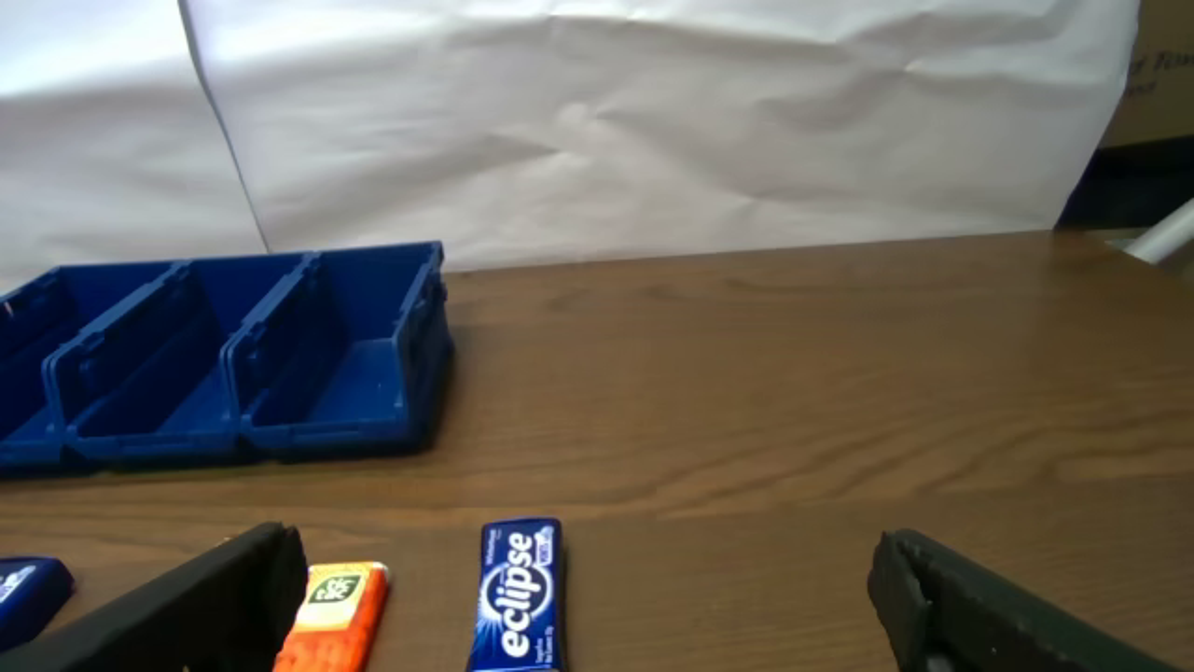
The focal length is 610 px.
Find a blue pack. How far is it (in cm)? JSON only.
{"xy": [519, 596], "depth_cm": 26.1}
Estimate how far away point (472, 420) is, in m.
0.408
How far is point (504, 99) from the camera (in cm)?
52.9
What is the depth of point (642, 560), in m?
0.302
